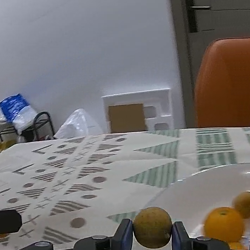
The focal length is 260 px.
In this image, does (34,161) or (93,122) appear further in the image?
(93,122)

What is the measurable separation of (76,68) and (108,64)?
0.24 m

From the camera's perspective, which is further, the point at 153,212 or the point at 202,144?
the point at 202,144

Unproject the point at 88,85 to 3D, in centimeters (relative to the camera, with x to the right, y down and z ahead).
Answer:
(-25.9, -28.3, 184.4)

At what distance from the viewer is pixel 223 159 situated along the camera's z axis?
352mm

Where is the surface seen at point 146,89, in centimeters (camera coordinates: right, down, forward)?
(13.8, -23.4, 173.6)

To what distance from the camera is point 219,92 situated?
0.63 metres

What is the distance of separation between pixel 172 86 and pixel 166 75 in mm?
81

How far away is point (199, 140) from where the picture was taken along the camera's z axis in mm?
432

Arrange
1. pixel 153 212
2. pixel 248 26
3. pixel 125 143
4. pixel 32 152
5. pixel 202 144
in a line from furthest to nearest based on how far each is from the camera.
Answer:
pixel 248 26
pixel 32 152
pixel 125 143
pixel 202 144
pixel 153 212

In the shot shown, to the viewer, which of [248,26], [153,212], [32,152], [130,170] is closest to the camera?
[153,212]

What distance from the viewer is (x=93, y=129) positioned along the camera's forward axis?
1759mm

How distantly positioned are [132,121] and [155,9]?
29.46 inches

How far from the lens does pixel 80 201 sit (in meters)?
0.32

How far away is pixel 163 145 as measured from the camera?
0.44 meters

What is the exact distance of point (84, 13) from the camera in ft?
5.50

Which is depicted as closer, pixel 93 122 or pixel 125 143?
pixel 125 143

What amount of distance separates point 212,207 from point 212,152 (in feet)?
0.47

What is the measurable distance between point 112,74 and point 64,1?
0.65 m

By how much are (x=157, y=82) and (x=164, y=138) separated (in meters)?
1.28

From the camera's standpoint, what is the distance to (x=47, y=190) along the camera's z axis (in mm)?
374

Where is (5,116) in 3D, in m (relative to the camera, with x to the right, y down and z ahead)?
(-0.896, -0.083, 1.850)

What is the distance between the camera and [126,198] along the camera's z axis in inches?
12.29
